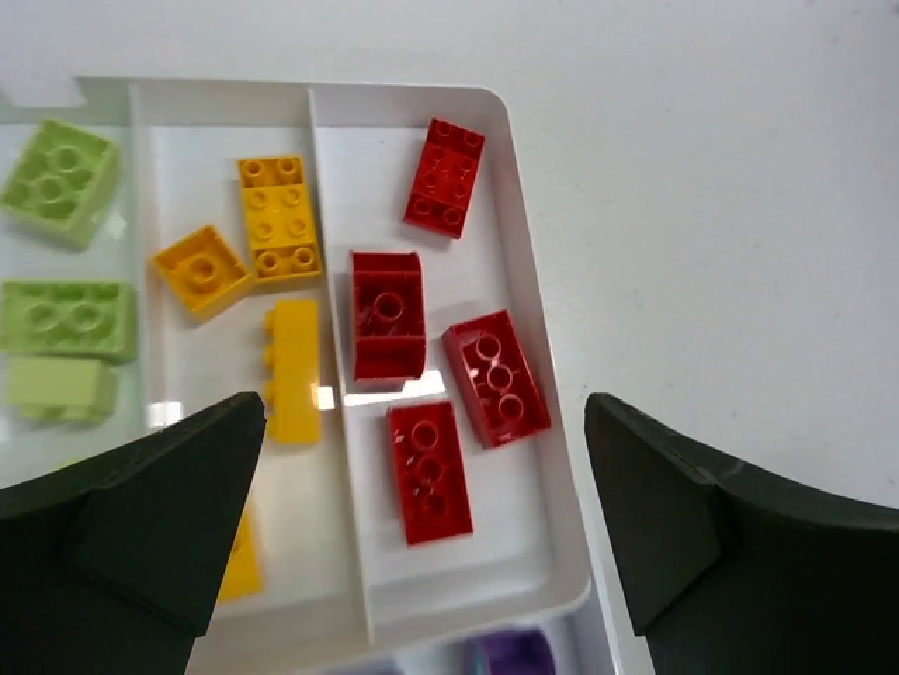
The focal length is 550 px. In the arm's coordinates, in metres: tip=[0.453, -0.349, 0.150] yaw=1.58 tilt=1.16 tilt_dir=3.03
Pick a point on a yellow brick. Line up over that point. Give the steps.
Yellow brick: pixel (291, 324)
Where the gripper would land: (374, 443)
Gap right in the picture ≈ -0.042 m
Gap up in the picture ≈ 0.048 m
Picture right, in the arm's axes = (cos(yaw), sin(yaw)) = (cos(1.58), sin(1.58)) = (-0.009, 1.000)
Picture up, in the arm's axes = (-sin(yaw), cos(yaw)) = (-1.000, -0.009)
Move = gap right × picture right + gap up × picture up = -0.042 × (-0.009, 1.000) + 0.048 × (-1.000, -0.009) = (-0.048, -0.042) m
Goal = tip + move = (0.453, -0.349) + (-0.048, -0.042) = (0.405, -0.391) m
Distance to move = √((-0.048)² + (-0.042)²) = 0.064 m
Lined up before moving (within 0.02 m)? 0.064 ≥ 0.02, so no
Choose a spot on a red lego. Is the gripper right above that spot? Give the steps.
Red lego: pixel (426, 449)
Where the gripper would land: (374, 443)
Gap right in the picture ≈ 0.021 m
Gap up in the picture ≈ -0.004 m
Picture right, in the arm's axes = (cos(yaw), sin(yaw)) = (cos(1.58), sin(1.58)) = (-0.009, 1.000)
Picture up, in the arm's axes = (-sin(yaw), cos(yaw)) = (-1.000, -0.009)
Move = gap right × picture right + gap up × picture up = 0.021 × (-0.009, 1.000) + (-0.004) × (-1.000, -0.009) = (0.004, 0.021) m
Goal = tip + move = (0.453, -0.349) + (0.004, 0.021) = (0.457, -0.328) m
Distance to move = √(0.004² + 0.021²) = 0.021 m
Lined up (within 0.02 m)? 0.021 ≥ 0.02, so no
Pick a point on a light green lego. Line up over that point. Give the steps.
Light green lego: pixel (61, 186)
Where the gripper would land: (374, 443)
Gap right in the picture ≈ -0.144 m
Gap up in the picture ≈ 0.107 m
Picture right, in the arm's axes = (cos(yaw), sin(yaw)) = (cos(1.58), sin(1.58)) = (-0.009, 1.000)
Picture up, in the arm's axes = (-sin(yaw), cos(yaw)) = (-1.000, -0.009)
Move = gap right × picture right + gap up × picture up = -0.144 × (-0.009, 1.000) + 0.107 × (-1.000, -0.009) = (-0.106, -0.145) m
Goal = tip + move = (0.453, -0.349) + (-0.106, -0.145) = (0.347, -0.494) m
Distance to move = √((-0.106)² + (-0.145)²) = 0.180 m
Lined up before moving (within 0.02 m)? 0.180 ≥ 0.02, so no
